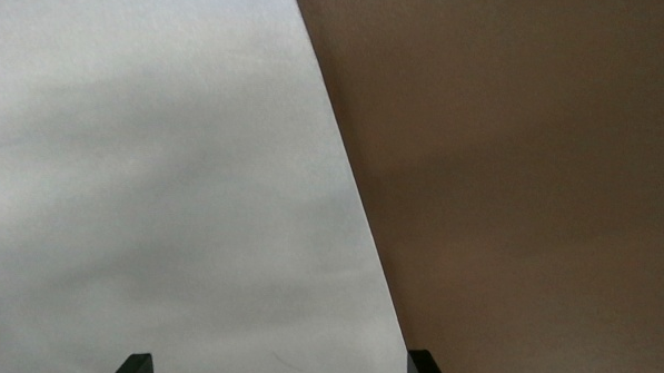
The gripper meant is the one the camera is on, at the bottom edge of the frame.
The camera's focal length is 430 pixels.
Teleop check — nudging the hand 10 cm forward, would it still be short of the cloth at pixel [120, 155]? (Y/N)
N
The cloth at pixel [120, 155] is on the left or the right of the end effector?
left
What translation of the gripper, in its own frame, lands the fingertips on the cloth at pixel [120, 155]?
7.7 cm left, 7.6 cm up and 4.6 cm forward
